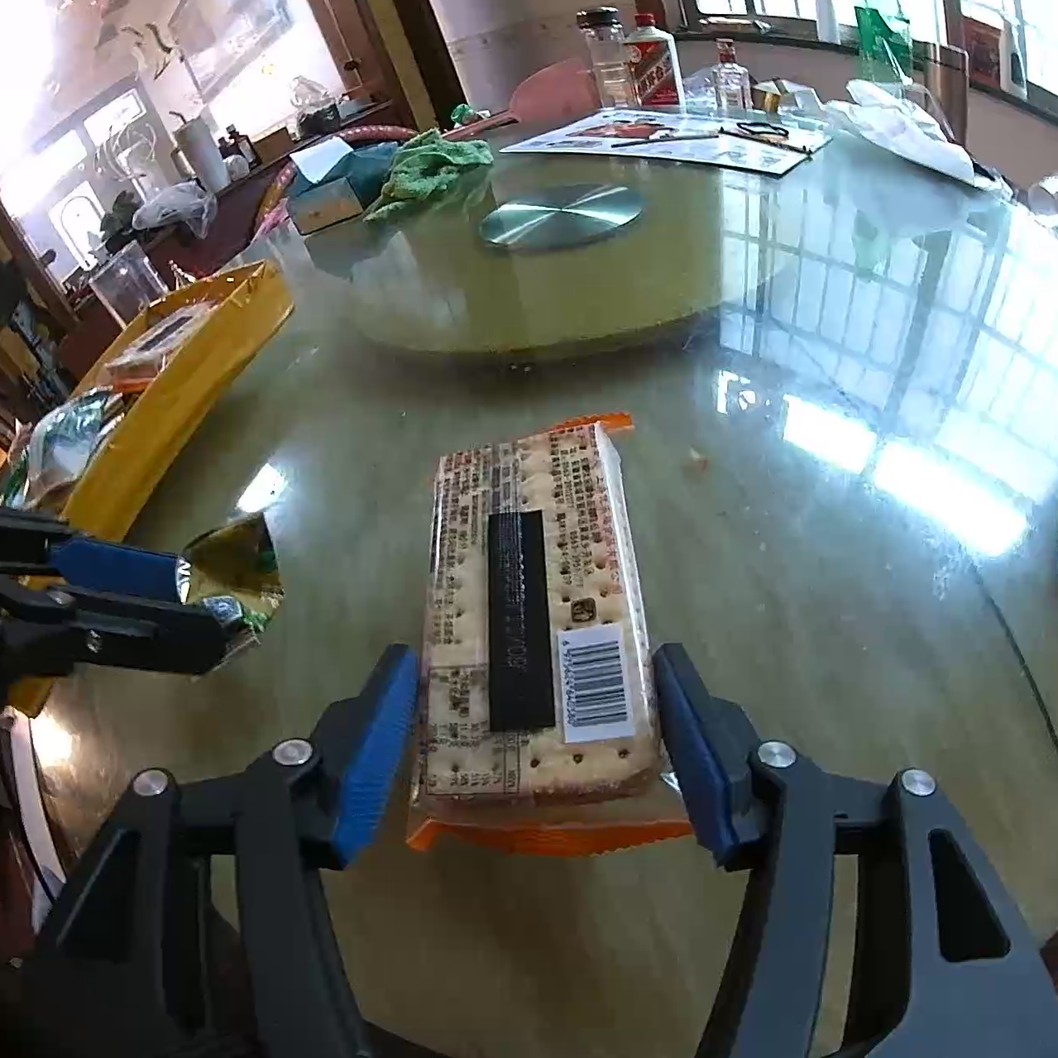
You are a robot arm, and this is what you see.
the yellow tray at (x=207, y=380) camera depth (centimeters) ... 24.4
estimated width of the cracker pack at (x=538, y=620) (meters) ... 0.052
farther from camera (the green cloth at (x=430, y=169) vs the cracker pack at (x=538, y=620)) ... green cloth
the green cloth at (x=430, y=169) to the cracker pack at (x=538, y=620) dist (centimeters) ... 48.3
